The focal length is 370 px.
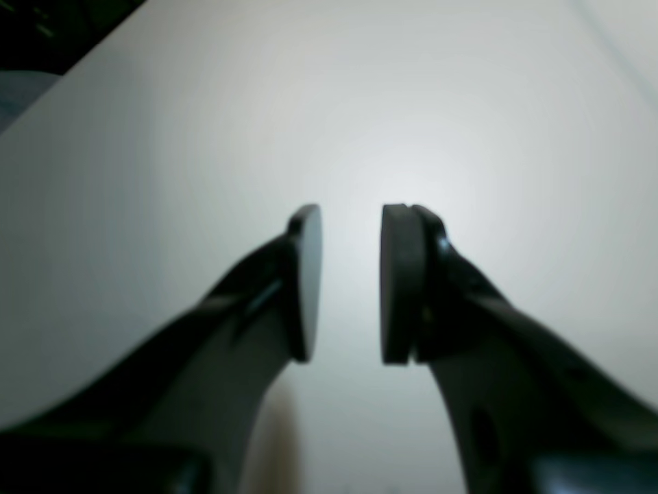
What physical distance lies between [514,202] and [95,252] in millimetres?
285

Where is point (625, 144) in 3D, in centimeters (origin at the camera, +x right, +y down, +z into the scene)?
(23.2, -8.0, 27.4)

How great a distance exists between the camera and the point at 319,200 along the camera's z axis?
260mm

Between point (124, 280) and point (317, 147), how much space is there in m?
0.155

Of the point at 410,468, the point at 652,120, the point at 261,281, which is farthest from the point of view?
the point at 652,120

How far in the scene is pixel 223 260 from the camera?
24.7 centimetres

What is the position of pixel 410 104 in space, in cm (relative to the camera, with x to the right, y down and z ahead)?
(6.4, -11.1, 28.8)

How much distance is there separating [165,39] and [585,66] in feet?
1.148

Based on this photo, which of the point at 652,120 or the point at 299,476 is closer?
the point at 299,476

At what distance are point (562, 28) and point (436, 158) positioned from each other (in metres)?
0.189

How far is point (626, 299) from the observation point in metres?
0.231

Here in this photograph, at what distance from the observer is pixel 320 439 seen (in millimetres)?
208

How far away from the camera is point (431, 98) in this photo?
290mm

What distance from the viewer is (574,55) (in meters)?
0.306

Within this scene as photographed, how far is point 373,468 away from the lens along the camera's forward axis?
0.664 ft

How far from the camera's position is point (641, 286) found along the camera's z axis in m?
0.234

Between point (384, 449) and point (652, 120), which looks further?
point (652, 120)

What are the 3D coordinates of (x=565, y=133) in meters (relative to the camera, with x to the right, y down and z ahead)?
(0.184, -0.089, 0.278)

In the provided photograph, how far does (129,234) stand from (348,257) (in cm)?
14.5

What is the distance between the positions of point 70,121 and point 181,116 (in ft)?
0.260

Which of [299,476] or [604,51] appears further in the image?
[604,51]

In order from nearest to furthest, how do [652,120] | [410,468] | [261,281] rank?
[261,281] < [410,468] < [652,120]

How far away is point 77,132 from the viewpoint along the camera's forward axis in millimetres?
283
